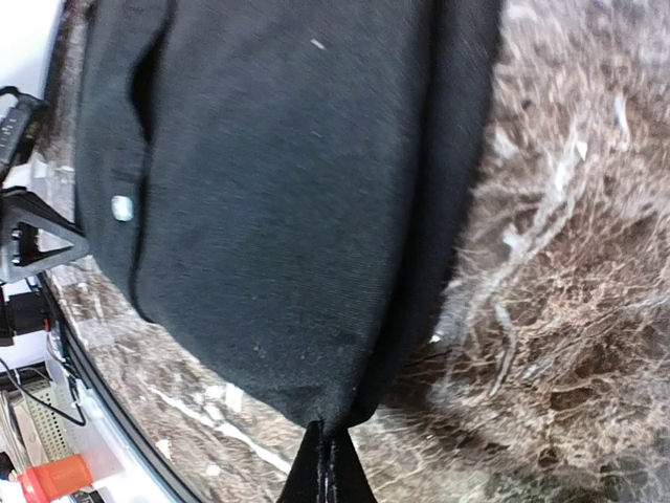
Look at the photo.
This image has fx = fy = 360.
Q: please estimate depth for the fabric located at (x=284, y=189)
A: The estimated depth of the fabric located at (x=284, y=189) from the camera is 4.1 inches.
Q: What is the distance between point (x=366, y=319) and point (x=445, y=370), measured point to point?
A: The actual distance between point (x=366, y=319) and point (x=445, y=370) is close to 1.1 inches.
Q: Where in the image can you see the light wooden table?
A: I can't answer that: there isn't a light wooden table in the photo.
